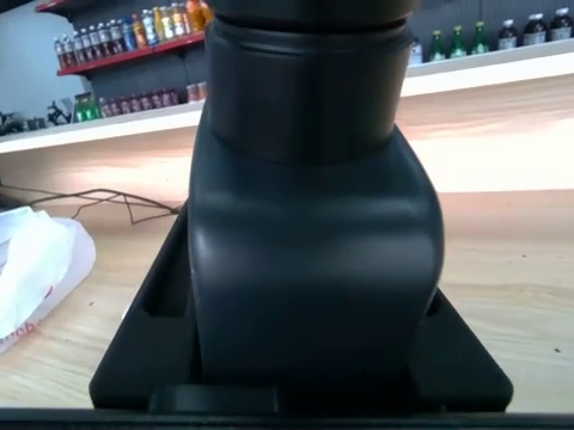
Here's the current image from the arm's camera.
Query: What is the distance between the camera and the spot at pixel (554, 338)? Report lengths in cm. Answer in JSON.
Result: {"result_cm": 29.5}
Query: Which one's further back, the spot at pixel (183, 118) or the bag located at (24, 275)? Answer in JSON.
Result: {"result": "spot at pixel (183, 118)"}
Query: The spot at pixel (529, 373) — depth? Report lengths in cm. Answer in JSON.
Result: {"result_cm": 27.2}
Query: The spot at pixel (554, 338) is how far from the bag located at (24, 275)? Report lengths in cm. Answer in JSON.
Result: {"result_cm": 48.6}
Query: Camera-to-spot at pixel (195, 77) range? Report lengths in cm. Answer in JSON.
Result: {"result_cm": 214.1}
